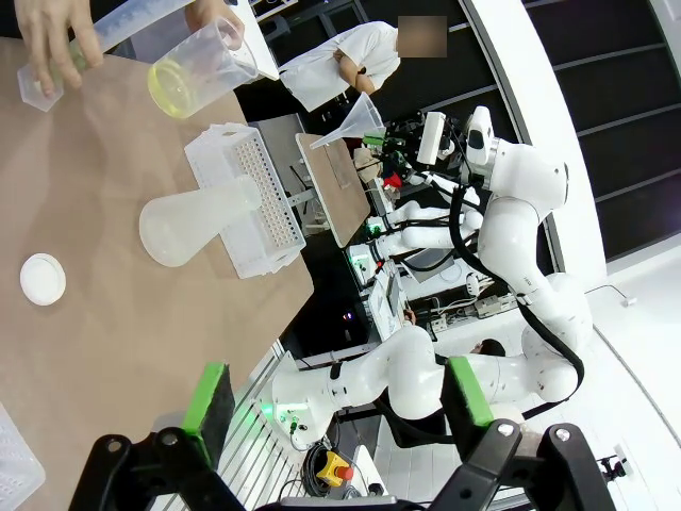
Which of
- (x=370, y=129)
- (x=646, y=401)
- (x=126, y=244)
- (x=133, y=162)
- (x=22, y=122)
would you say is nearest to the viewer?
(x=22, y=122)

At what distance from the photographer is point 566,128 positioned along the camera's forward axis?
3.632 m

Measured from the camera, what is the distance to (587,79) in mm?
3416

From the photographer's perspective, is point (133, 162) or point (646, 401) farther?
point (646, 401)

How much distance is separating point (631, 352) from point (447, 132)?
10.723 ft

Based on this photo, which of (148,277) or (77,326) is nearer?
(77,326)

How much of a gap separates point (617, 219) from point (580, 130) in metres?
1.180

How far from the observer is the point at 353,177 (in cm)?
252.9

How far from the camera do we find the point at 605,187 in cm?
372.8

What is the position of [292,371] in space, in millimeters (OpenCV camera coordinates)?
(-121, 276, 953)

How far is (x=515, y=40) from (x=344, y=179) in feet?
9.873

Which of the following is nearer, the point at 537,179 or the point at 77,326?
the point at 77,326

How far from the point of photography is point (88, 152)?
42.0 cm

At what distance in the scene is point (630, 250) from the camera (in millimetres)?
3852

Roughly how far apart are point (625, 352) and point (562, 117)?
8.534ft

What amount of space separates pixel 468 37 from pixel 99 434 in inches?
190.43

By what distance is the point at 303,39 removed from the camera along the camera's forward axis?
4316 mm

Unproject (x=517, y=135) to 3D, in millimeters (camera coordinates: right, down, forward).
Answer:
(2090, -1487, 4027)

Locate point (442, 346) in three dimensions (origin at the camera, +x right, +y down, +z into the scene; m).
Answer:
(1.182, 0.964, 4.265)

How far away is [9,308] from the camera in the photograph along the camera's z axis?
26.7 cm

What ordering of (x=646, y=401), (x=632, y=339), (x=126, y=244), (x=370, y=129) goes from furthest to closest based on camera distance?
(x=632, y=339) → (x=646, y=401) → (x=370, y=129) → (x=126, y=244)

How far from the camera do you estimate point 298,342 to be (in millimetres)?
2662

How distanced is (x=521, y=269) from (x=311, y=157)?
1464mm
